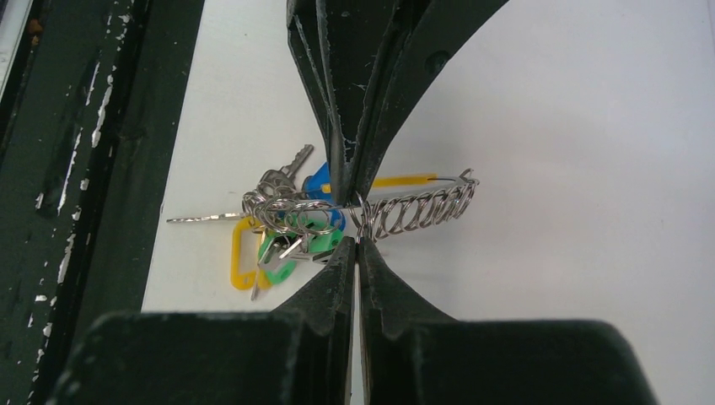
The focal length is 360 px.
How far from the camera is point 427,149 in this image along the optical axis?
0.31 metres

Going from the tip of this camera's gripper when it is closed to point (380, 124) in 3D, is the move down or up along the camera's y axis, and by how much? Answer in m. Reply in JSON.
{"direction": "up", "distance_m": 0.045}

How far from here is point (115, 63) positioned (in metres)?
0.23

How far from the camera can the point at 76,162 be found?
0.21 meters

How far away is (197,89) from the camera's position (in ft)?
0.81

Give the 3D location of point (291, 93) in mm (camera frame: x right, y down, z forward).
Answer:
(-52, -82, 272)

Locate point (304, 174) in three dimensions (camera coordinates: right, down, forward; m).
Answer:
(-0.041, -0.021, 0.264)

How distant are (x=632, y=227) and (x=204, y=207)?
442 mm

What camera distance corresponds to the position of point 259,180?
25.1cm

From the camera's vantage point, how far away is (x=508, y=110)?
1.178ft

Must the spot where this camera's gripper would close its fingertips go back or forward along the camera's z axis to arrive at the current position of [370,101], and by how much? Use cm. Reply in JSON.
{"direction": "back", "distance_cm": 3.0}

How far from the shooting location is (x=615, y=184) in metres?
0.41

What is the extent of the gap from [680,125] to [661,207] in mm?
136

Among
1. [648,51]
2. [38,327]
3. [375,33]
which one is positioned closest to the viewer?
[375,33]

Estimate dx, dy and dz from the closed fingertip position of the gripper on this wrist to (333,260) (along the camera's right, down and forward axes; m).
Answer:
(-0.007, 0.001, -0.035)

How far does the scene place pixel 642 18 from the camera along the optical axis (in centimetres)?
48.7

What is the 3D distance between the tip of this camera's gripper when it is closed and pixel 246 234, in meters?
0.12

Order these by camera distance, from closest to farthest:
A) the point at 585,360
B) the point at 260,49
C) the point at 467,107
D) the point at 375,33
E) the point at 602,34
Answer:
1. the point at 585,360
2. the point at 375,33
3. the point at 260,49
4. the point at 467,107
5. the point at 602,34

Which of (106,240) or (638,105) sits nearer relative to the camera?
(106,240)

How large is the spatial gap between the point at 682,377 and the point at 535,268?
23.2cm

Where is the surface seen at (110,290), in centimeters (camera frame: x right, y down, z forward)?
(-14.9, 5.2, 21.4)

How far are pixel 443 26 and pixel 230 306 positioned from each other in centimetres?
20.5

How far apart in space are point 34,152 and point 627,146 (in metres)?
0.55

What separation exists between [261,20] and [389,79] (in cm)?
20.5

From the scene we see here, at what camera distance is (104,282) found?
0.702ft

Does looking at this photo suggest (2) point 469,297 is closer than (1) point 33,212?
No

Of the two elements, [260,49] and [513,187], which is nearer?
[260,49]
